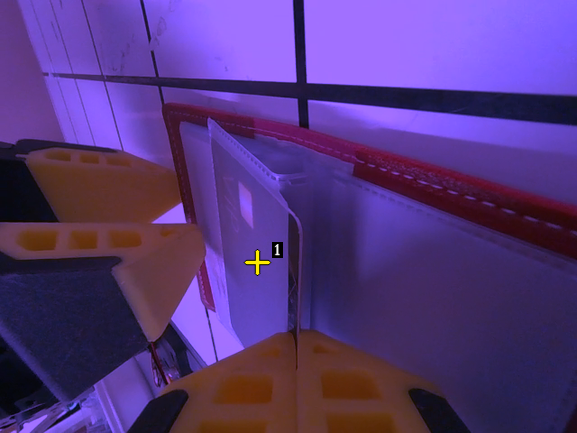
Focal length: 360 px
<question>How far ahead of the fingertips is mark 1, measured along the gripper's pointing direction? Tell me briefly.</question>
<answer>2.3 cm forward.</answer>
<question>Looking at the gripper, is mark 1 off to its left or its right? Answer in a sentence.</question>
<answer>It's left for mark 1.</answer>
